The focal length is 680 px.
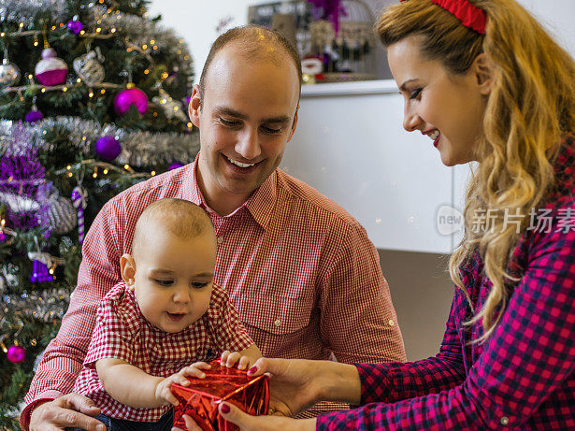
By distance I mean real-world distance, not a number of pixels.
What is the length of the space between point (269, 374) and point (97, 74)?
1.34 metres

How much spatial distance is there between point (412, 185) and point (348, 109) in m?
0.40

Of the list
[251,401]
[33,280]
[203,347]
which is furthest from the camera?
[33,280]

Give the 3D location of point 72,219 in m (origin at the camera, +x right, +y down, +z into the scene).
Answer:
(-0.69, 0.01, 2.17)

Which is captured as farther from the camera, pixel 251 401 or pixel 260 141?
pixel 260 141

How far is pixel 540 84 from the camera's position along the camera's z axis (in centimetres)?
105

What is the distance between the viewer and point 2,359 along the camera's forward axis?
2370mm

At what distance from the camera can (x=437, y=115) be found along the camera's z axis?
112 centimetres

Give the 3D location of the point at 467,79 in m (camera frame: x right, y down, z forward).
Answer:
(0.29, -0.22, 1.10)

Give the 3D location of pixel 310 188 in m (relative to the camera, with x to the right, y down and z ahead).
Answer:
(0.06, -0.07, 1.68)

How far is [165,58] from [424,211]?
42.4 inches

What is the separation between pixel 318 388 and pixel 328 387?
0.02 m

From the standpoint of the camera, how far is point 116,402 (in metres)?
1.30

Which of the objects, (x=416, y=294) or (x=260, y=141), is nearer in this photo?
(x=260, y=141)

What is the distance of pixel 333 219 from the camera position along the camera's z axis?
1.55 metres

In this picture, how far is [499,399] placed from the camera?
38.1 inches

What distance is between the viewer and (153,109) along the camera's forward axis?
2314 mm

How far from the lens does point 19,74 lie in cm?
220

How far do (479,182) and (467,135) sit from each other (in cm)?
9

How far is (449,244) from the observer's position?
2.45 metres

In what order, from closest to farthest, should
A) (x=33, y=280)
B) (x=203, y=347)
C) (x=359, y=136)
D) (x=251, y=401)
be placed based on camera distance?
(x=251, y=401)
(x=203, y=347)
(x=33, y=280)
(x=359, y=136)

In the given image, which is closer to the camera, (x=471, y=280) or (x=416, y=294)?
(x=471, y=280)

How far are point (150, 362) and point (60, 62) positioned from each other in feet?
4.04
